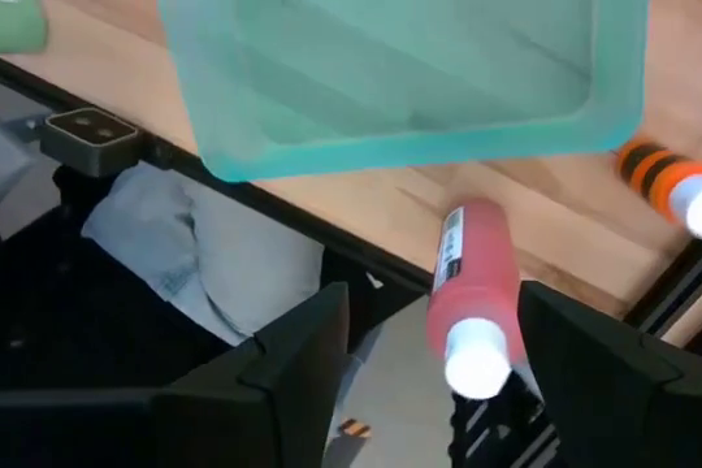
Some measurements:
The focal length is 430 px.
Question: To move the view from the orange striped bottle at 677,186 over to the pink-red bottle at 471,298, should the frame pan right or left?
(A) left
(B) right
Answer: (A) left

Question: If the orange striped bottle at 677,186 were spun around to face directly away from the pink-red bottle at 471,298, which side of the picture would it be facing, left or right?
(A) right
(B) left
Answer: (A) right

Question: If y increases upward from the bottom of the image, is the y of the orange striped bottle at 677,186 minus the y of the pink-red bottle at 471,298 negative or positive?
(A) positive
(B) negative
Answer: (A) positive

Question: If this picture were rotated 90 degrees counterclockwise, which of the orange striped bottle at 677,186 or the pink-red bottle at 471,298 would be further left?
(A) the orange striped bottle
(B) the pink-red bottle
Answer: (A) the orange striped bottle

